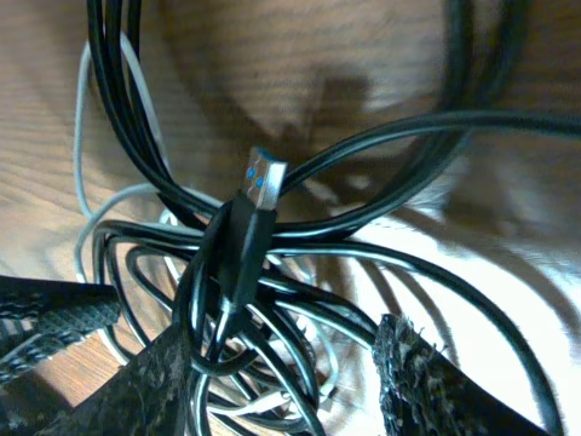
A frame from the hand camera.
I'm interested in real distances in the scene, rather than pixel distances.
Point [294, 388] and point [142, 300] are 11.8 centimetres apart.
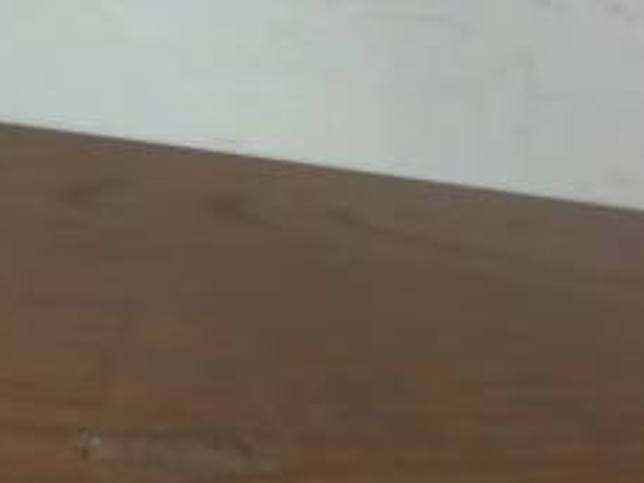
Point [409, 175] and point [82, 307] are 29.7 centimetres apart.
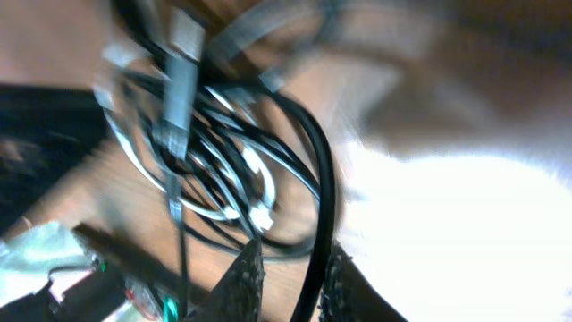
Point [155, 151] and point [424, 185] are 18.5 centimetres apart.
